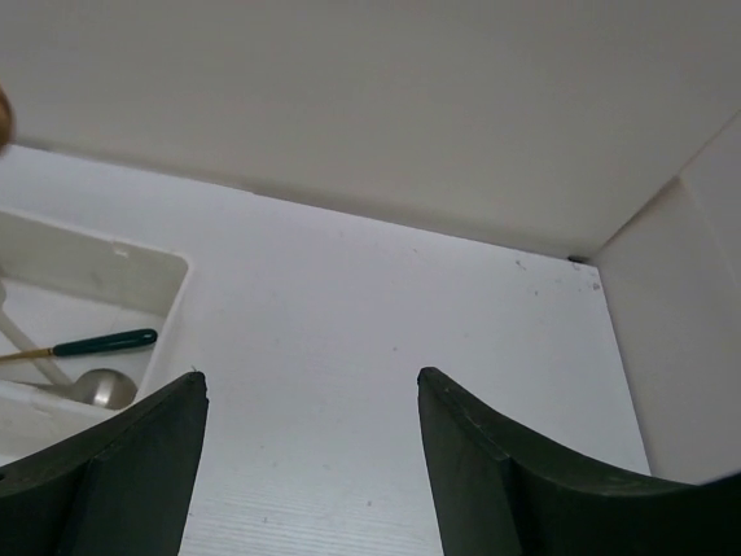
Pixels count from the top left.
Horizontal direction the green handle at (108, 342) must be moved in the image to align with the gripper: right.
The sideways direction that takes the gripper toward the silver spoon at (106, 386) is left.
